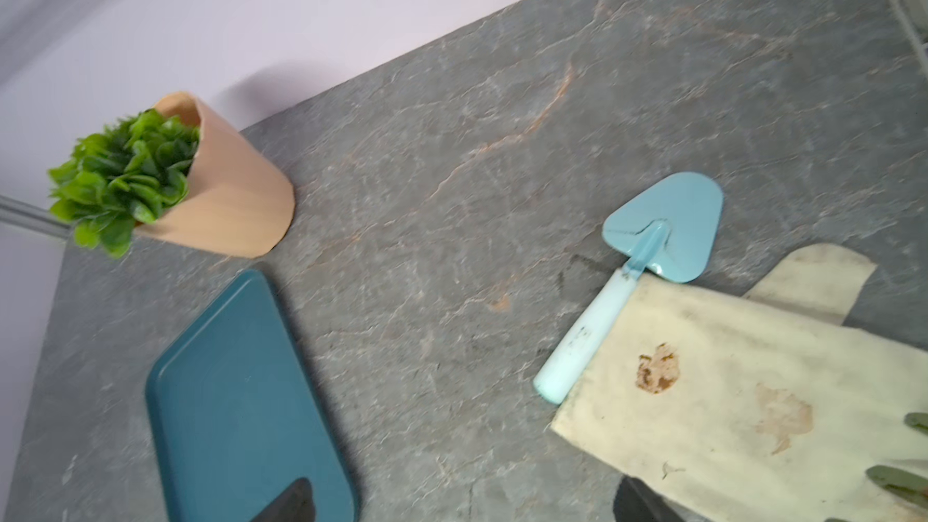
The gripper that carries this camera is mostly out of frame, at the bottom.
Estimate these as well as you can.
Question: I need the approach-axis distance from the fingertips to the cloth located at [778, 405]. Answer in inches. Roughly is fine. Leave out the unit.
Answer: 4

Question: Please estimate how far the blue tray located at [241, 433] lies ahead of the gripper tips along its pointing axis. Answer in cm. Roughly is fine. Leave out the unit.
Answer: 22

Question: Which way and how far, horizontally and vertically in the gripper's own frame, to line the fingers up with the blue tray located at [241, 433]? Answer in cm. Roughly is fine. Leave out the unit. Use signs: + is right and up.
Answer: [-24, -20]

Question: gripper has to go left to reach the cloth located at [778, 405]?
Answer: no

